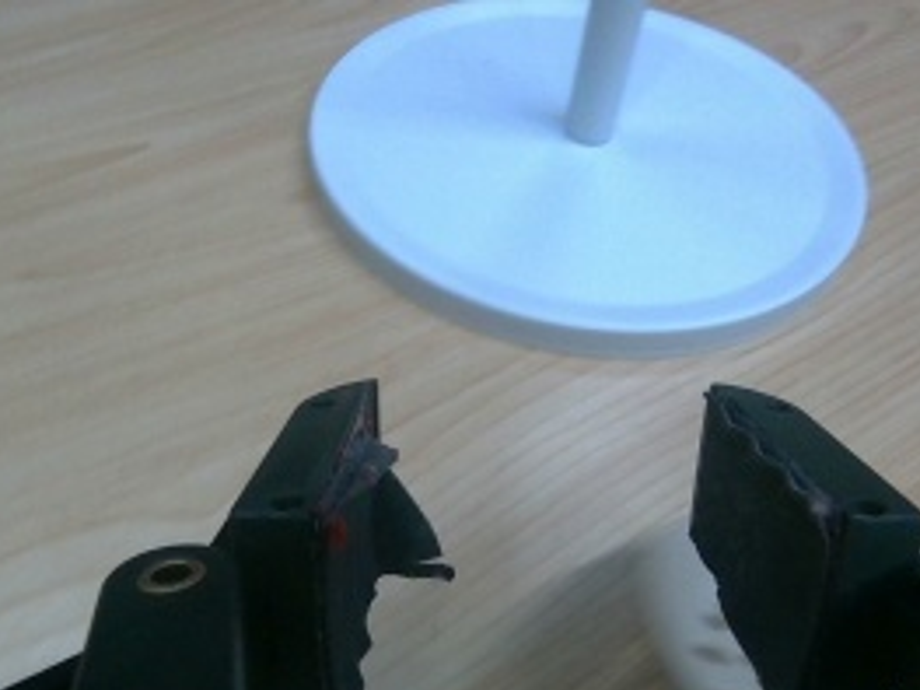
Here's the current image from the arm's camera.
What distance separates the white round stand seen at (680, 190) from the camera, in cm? Approximately 27.7 cm
